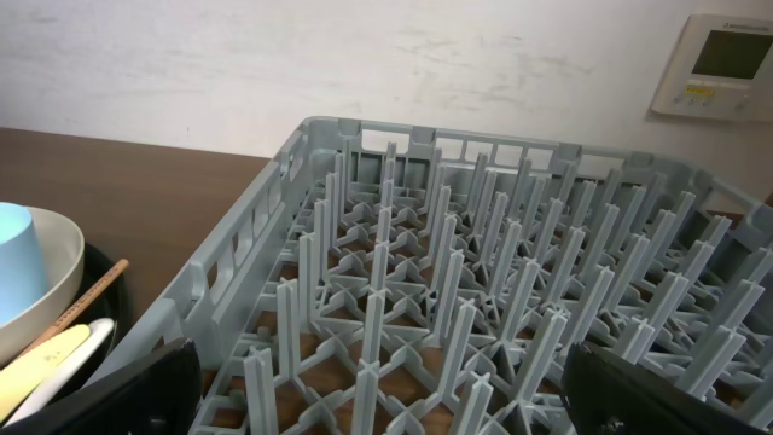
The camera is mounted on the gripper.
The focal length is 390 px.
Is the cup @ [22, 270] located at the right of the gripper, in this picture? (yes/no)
no

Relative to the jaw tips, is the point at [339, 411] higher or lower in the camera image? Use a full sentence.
The point at [339, 411] is lower in the camera image.

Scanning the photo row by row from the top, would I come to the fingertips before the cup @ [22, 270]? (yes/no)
No.

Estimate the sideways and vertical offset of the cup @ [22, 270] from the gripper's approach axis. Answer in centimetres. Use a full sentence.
To center the cup @ [22, 270] on the tool axis, the gripper moves 25 centimetres to the left and 7 centimetres down.

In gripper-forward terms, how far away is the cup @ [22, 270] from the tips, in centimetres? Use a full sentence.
The remaining forward travel before the fingers are even with the cup @ [22, 270] is 15 centimetres.

